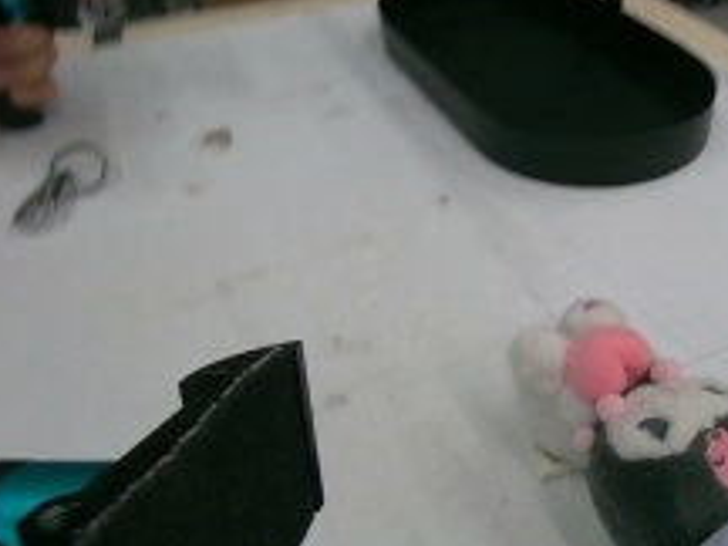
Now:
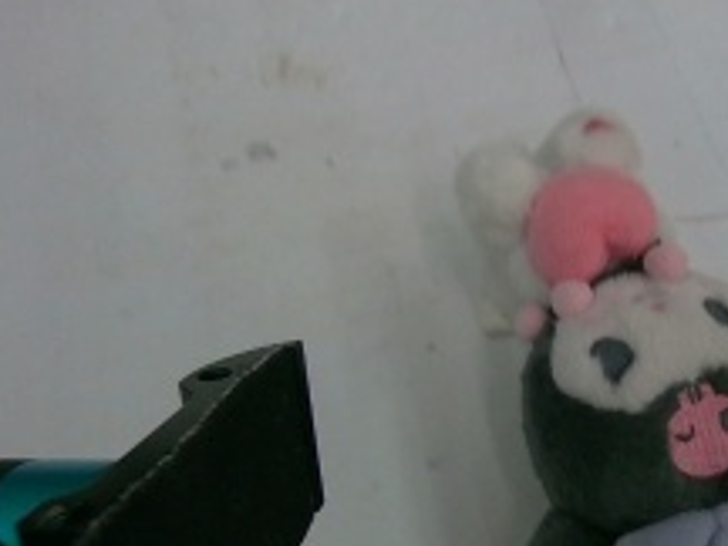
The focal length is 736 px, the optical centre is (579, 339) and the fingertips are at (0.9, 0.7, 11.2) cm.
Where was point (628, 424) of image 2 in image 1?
[681, 460]
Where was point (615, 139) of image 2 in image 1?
[606, 310]
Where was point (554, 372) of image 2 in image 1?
[617, 450]
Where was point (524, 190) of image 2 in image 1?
[559, 348]
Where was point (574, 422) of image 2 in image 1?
[642, 476]
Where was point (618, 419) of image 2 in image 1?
[673, 460]
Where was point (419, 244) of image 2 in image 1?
[473, 434]
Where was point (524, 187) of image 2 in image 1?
[558, 346]
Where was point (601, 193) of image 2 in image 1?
[611, 336]
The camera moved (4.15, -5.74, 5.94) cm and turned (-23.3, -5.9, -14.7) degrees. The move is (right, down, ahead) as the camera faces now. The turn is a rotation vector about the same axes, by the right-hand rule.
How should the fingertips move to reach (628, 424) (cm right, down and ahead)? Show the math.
Same point in image 1: (681, 460)
Lens distortion: small
Corrected for the turn = (681, 460) rotated by (23.3, 5.9, 14.7) degrees = (765, 192)
Shift in y = 192 - 424 = -232 px
Pixels from centre = 192 - 339 = -147 px
Depth = (focal length * move down - pixels from centre * move ahead) / shift = (736 * (-5.74) - (-147) * 5.94) / (-232) = (-4224.64 - (-873.18)) / (-232) = -3351.46 / (-232) = 14.4 cm
Right of the camera = (x - centre x) * depth / focal length = (628 - 579) * 14.4 / 736 = 1.0 cm
Down from the camera = (y - centre y) * depth / focal length = (424 - 339) * 14.4 / 736 = 1.7 cm
From the fingertips = (right, down, depth) - fingertips = (1.0, 1.7, 14.4) - (0.9, 0.7, 11.2) = (0.1, 1.0, 3.2) cm
Between the fingers? no
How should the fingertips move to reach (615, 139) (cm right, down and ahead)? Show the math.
Same point in image 1: (606, 310)
Lens distortion: small
Corrected for the turn = (606, 310) rotated by (23.3, 5.9, 14.7) degrees = (739, 8)
Shift in y = 8 - 139 = -131 px
Pixels from centre = 8 - 339 = -331 px
Depth = (focal length * move down - pixels from centre * move ahead) / shift = (736 * (-5.74) - (-331) * 5.94) / (-131) = (-4224.64 - (-1966.14)) / (-131) = -2258.5 / (-131) = 17.2 cm
Right of the camera = (x - centre x) * depth / focal length = (615 - 579) * 17.2 / 736 = 0.8 cm
Down from the camera = (y - centre y) * depth / focal length = (139 - 339) * 17.2 / 736 = -4.7 cm
From the fingertips = (right, down, depth) - fingertips = (0.8, -4.7, 17.2) - (0.9, 0.7, 11.2) = (-0.1, -5.4, 6.0) cm
Between the fingers? no
